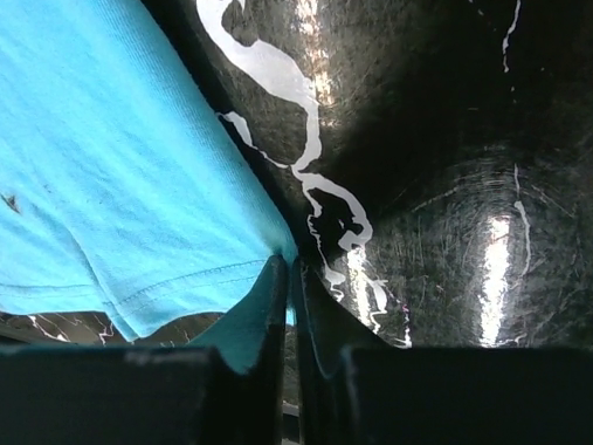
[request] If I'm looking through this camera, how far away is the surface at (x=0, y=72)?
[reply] 13.3 centimeters
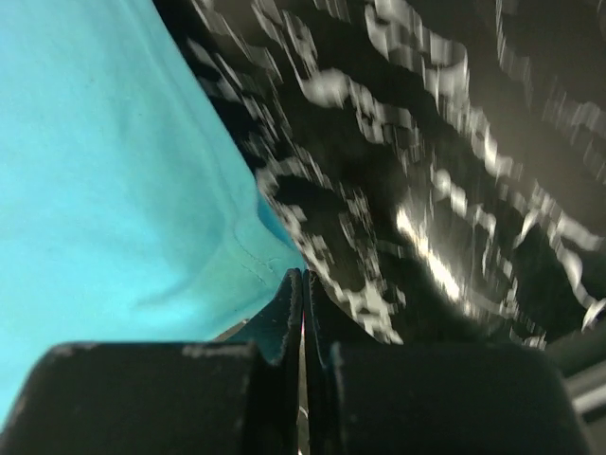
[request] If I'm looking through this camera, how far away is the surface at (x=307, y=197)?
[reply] 26.1 centimeters
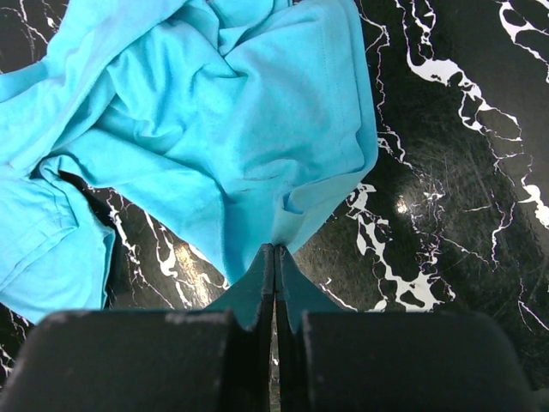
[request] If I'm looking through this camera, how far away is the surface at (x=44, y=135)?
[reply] 27.5 centimeters
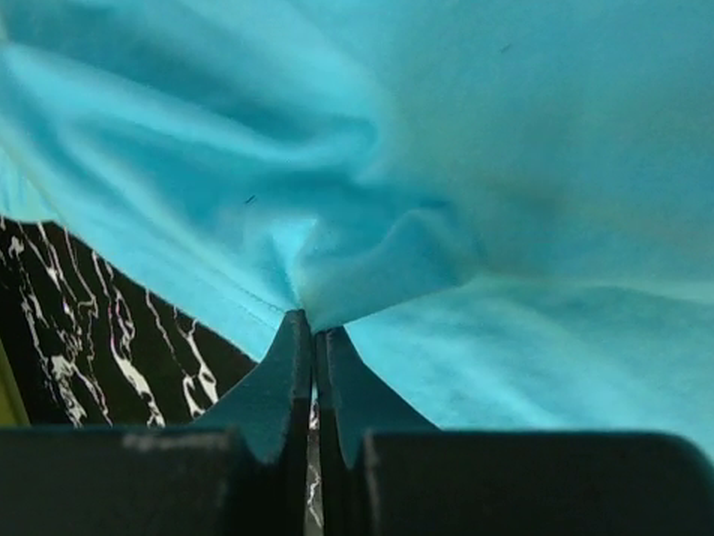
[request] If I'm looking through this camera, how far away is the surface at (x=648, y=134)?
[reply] 11.4 centimeters
